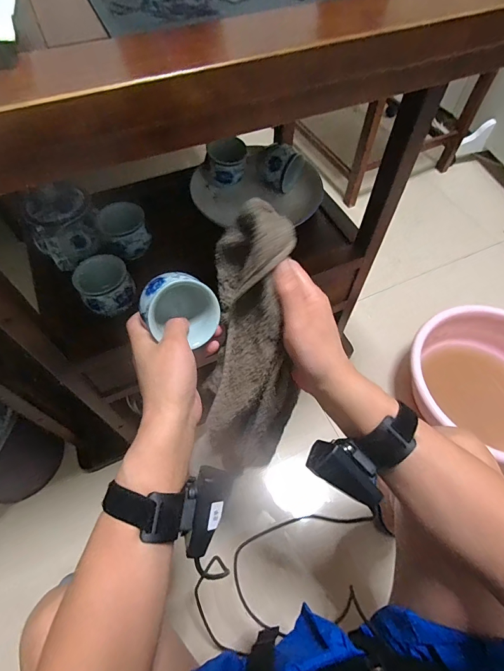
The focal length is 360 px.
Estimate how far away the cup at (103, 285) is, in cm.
46.6
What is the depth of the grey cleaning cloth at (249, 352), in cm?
36.9
